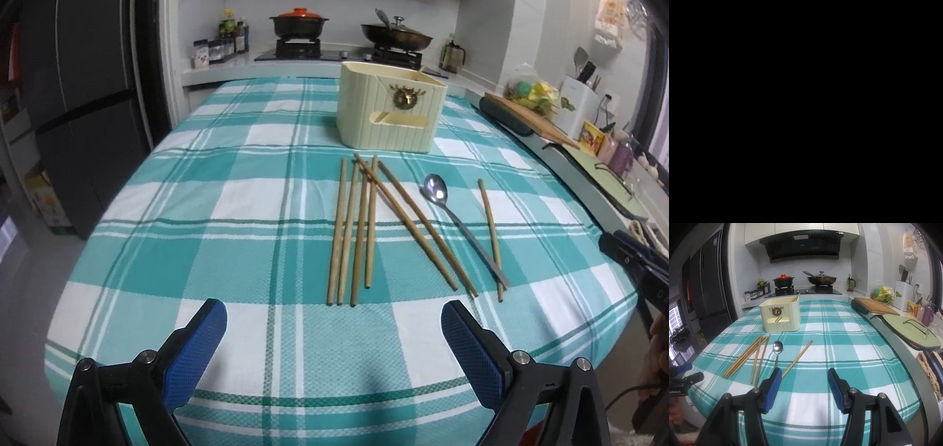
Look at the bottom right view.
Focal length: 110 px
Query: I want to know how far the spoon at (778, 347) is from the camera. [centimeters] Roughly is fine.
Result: The depth is 33 centimeters.
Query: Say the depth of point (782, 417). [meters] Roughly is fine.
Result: Somewhere near 0.16 meters.
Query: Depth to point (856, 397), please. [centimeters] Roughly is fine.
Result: I'd estimate 7 centimeters.
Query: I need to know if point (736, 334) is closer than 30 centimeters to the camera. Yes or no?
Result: No.
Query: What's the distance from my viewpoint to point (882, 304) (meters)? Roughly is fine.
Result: 0.56 meters from the camera.
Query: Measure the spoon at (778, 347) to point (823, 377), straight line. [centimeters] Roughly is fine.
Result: About 17 centimeters apart.
